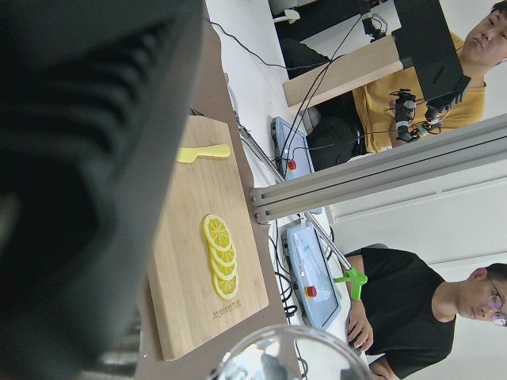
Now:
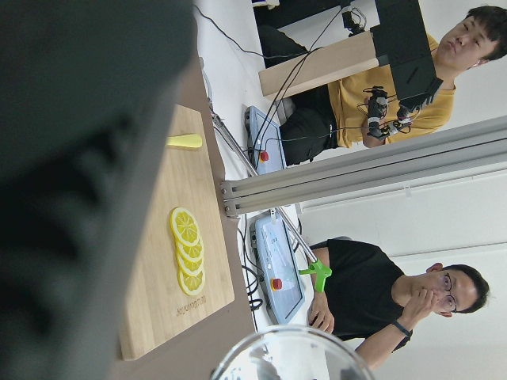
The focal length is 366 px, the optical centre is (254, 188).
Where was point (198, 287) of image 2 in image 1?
[232, 291]
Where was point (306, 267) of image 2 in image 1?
[340, 275]
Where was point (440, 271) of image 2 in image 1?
[484, 276]
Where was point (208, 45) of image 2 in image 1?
[232, 61]
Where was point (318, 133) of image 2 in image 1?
[346, 139]
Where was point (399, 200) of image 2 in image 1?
[435, 205]
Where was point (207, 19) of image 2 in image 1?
[229, 36]
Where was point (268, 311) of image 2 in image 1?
[304, 319]
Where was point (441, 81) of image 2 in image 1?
[469, 78]
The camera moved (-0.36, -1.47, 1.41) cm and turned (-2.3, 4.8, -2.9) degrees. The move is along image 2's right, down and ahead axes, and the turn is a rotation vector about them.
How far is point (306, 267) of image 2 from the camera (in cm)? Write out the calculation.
In image 1: (340, 275)
Lens distortion: small
With the camera's turn undone = (340, 275) rotated by (2.3, -4.8, 2.9) degrees = (304, 262)
Parallax in y = 262 - 267 = -5 px, too small to triangulate
Depth ≈ 128.8 cm
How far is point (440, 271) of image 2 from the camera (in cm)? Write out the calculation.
In image 1: (484, 276)
Lens distortion: small
With the camera's turn undone = (484, 276) rotated by (2.3, -4.8, 2.9) degrees = (437, 267)
Parallax in y = 267 - 271 = -4 px, too small to triangulate
Depth ≈ 138.7 cm
